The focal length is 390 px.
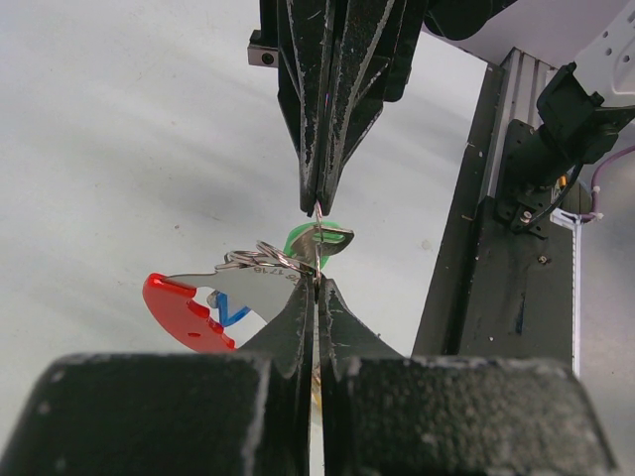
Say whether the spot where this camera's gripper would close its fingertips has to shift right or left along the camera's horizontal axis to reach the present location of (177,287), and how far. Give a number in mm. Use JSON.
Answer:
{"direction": "left", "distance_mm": 60}

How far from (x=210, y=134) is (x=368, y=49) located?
1.076 feet

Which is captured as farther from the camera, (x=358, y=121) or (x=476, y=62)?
(x=476, y=62)

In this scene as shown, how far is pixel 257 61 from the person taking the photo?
19.5 cm

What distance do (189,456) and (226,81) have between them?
0.50 meters

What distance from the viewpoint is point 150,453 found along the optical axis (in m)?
0.03

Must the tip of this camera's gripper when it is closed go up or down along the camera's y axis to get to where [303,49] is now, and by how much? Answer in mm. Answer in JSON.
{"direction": "up", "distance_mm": 84}

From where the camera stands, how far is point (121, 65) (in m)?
0.45

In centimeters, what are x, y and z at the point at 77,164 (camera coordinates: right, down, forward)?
(-23.5, -7.4, 37.2)

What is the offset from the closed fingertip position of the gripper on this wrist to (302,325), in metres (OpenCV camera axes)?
(-0.003, 0.003, -0.053)

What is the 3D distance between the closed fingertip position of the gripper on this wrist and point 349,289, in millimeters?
230

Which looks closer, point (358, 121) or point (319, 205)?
point (319, 205)

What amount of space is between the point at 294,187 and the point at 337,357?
352 mm

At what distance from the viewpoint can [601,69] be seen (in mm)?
366

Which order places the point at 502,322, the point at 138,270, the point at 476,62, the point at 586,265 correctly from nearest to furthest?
the point at 138,270 < the point at 502,322 < the point at 586,265 < the point at 476,62

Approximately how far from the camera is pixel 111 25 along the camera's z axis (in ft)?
1.56

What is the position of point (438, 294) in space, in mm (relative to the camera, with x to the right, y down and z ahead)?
(122, 55, 403)

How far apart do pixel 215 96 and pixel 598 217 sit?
20.00 inches

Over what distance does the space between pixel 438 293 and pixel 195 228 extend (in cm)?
25.2

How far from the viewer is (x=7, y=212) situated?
0.33 m

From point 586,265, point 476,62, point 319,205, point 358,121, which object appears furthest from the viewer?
point 476,62

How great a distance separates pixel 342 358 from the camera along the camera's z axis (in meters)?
0.08

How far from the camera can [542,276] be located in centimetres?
43.5

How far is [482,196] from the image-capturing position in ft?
1.60

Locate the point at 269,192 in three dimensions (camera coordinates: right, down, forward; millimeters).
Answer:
(-54, -50, 406)

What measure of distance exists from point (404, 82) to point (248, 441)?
0.619 feet

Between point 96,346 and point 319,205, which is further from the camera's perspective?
point 96,346
